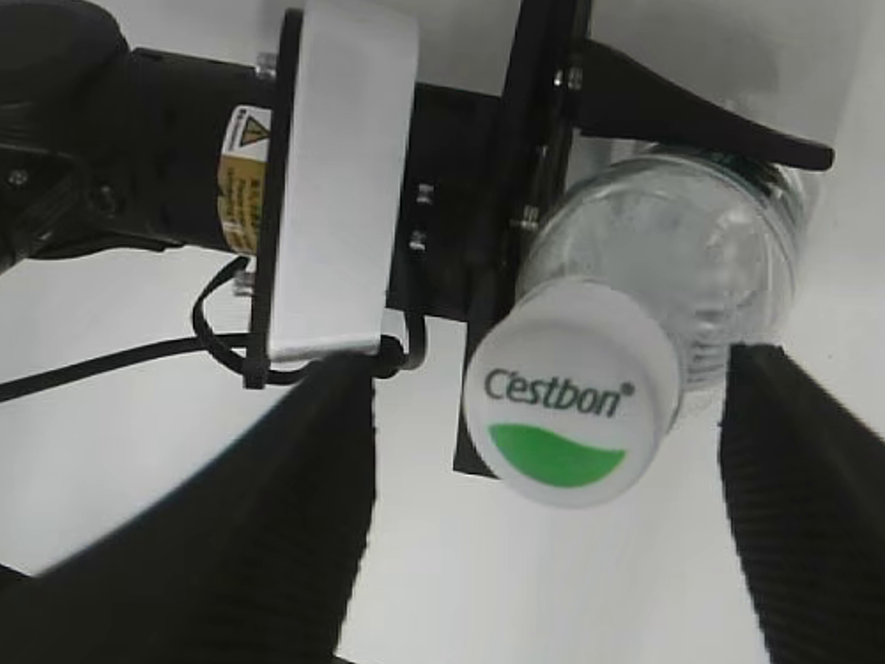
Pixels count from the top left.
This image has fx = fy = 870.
Input: Measuring in pixels up from the bottom edge of the photo, is the white cap at 572,386 at a lesser height than the bottle at 662,262? Answer in JSON.
Output: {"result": "yes"}
Input: A graduated filter darkens the photo progressively toward its bottom edge. Which of the bottle at 662,262 or the white cap at 572,386 gets darkened more? Answer in JSON.
Output: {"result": "the white cap"}
Input: For someone being photographed and looking back at this camera, is the bottle at 662,262 on their left or right? Answer in JSON.
Output: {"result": "left"}
Input: In a vertically flipped version of this photo, is the bottle at 662,262 on the right or left? Answer in JSON.
Output: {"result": "right"}
